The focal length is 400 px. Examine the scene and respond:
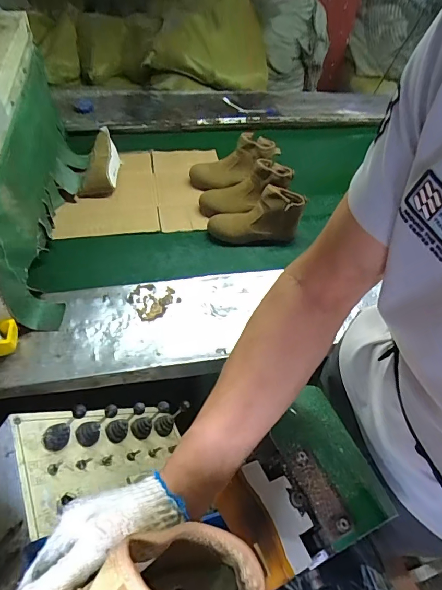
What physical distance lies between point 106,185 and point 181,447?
1.034 m

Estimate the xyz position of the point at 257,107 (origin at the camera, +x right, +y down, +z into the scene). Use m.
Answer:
(0.138, -0.718, 1.513)

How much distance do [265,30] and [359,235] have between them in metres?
2.064

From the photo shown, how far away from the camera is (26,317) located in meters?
0.871

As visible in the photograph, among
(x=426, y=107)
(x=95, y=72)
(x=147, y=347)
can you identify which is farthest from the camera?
(x=95, y=72)

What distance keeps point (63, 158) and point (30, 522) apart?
0.998 m

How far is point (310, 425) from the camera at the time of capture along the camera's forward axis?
1.584 ft

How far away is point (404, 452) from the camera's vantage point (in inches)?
19.13

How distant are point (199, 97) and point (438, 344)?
1.497m

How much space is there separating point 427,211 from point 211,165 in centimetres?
106.0

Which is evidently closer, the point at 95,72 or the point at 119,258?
the point at 119,258

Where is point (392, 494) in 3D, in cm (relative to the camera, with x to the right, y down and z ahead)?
(24.4, 28.2, 57.8)

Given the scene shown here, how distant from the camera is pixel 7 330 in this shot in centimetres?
83.6

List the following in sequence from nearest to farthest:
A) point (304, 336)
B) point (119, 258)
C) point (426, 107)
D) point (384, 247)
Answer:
point (426, 107) < point (384, 247) < point (304, 336) < point (119, 258)

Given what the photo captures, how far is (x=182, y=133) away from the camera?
1.442 meters

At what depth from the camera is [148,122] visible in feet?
4.703

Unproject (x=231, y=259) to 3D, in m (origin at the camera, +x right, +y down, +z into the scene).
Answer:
(0.030, -0.104, 1.166)

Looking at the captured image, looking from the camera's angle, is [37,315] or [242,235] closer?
[37,315]

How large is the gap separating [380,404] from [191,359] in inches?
17.38

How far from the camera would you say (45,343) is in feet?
2.820

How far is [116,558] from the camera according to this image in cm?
24.1

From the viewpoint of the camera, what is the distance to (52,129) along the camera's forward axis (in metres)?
1.246

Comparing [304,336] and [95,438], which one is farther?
[95,438]
